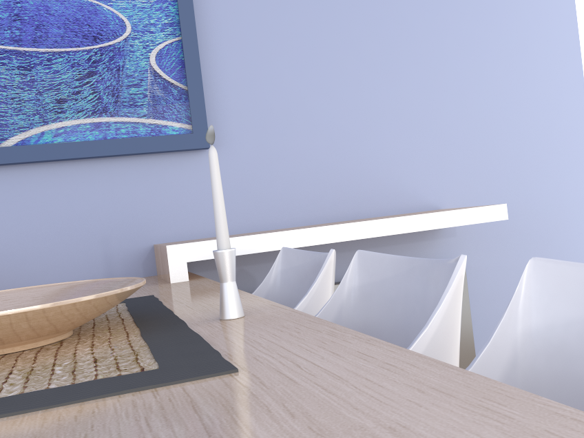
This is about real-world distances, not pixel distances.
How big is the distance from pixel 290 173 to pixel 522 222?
1.17 m

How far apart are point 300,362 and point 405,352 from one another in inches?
4.7

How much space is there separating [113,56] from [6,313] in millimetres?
1659

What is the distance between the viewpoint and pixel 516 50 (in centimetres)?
294

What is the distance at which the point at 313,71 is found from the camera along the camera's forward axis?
262 centimetres

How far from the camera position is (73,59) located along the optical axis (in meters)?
2.26

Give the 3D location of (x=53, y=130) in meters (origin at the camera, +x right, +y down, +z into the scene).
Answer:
(-0.87, -0.32, 2.23)

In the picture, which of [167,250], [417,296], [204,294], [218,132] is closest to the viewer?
[417,296]

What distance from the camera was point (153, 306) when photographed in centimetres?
137

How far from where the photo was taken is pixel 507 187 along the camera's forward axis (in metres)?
2.90

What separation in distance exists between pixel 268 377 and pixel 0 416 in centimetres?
27

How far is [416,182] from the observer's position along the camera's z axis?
9.03 ft

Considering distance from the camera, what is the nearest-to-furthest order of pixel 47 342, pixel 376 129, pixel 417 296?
pixel 47 342, pixel 417 296, pixel 376 129

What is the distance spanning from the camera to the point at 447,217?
7.45ft

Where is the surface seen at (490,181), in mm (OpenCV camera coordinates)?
(931, -176, 2873)

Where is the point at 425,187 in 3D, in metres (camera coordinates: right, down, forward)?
(0.61, -0.14, 2.77)

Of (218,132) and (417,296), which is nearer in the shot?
(417,296)

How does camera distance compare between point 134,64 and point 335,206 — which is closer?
point 134,64

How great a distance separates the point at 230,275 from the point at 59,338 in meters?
0.31

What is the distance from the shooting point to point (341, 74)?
2658 millimetres

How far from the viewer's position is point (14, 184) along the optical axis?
2.25m

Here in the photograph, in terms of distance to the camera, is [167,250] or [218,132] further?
[218,132]

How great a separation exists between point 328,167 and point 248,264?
54 cm
